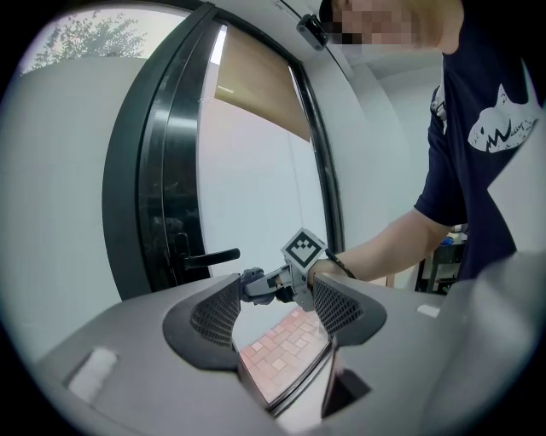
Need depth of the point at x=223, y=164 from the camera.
33.5 cm
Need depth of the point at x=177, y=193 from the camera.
23.4 cm
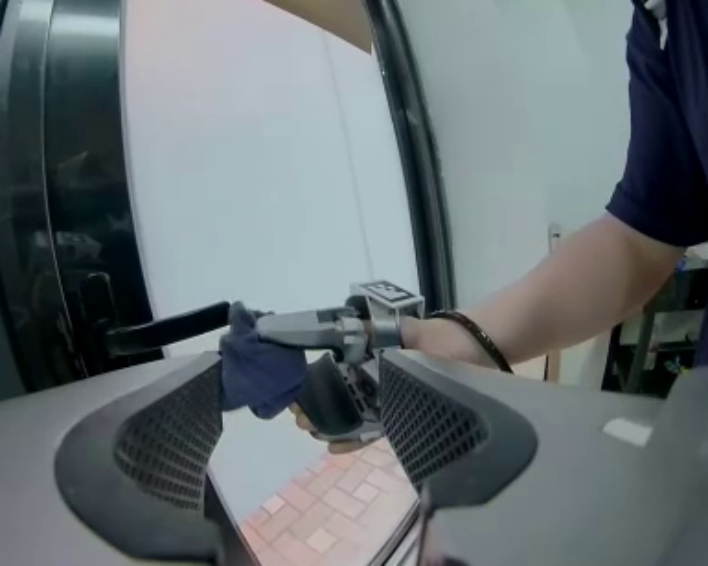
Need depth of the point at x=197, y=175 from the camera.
27.3 cm
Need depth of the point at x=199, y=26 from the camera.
23.3 cm
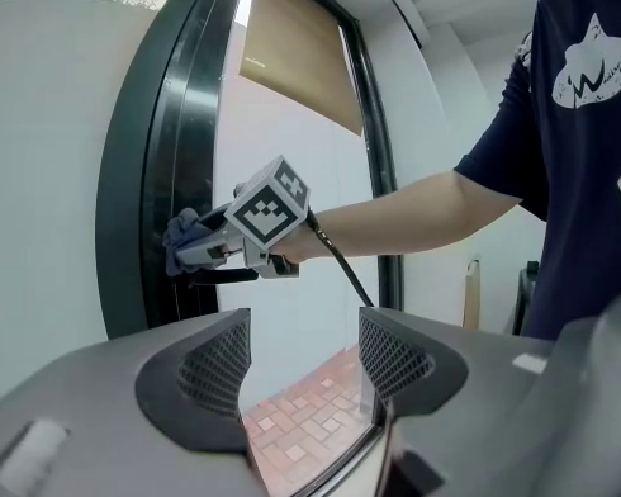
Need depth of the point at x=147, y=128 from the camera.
20.2 cm
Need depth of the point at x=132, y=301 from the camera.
20.2 cm
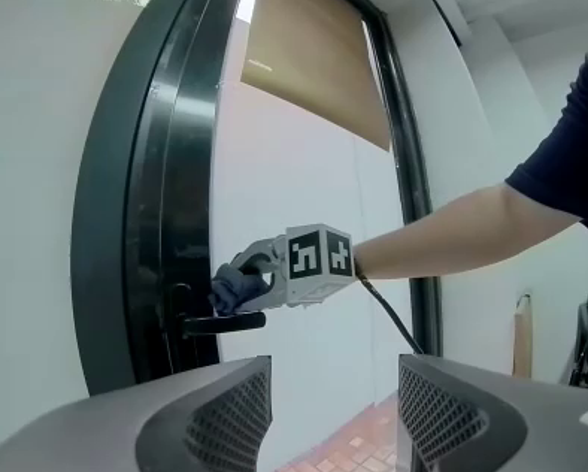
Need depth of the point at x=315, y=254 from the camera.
23.9 cm
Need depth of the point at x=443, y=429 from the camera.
4.8 cm
